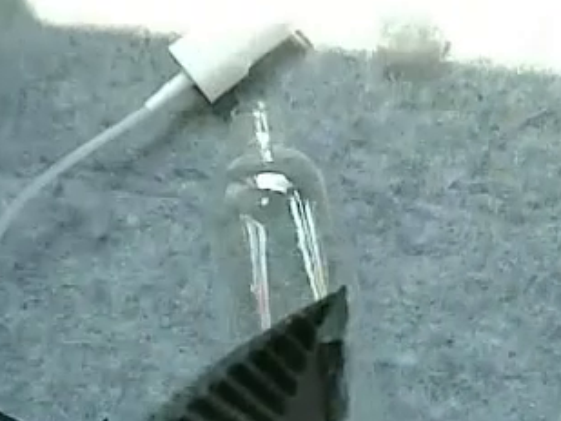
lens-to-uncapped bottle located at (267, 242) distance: 266 millimeters
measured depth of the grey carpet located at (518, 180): 253 millimeters
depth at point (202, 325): 264 millimeters
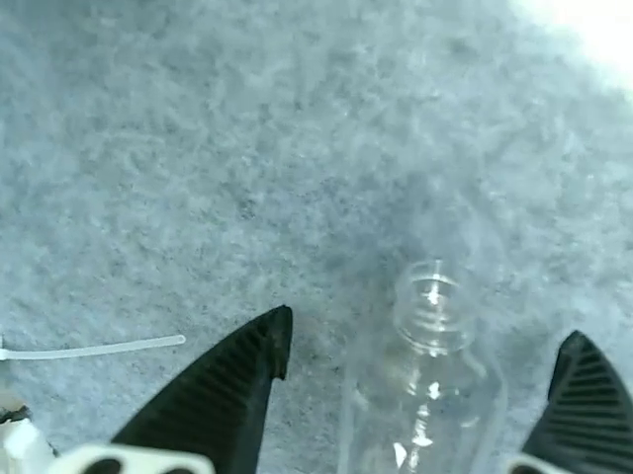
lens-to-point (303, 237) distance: 127 millimeters
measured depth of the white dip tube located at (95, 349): 173 millimeters
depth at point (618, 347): 122 millimeters
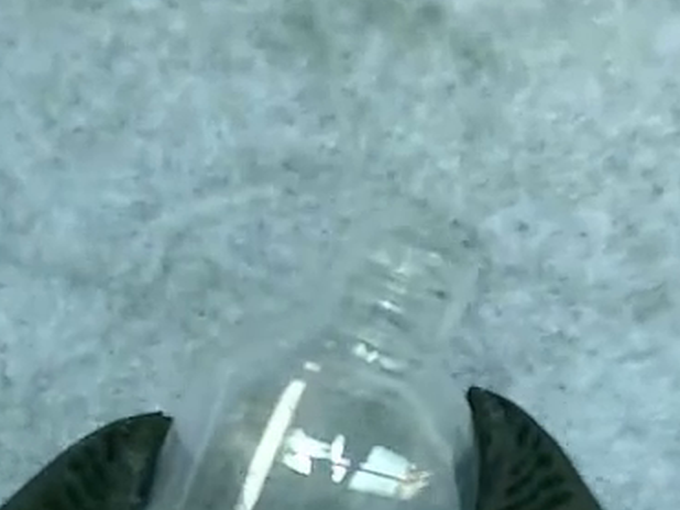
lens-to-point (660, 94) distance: 113 millimeters
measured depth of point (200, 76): 109 millimeters
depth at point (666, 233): 120 millimeters
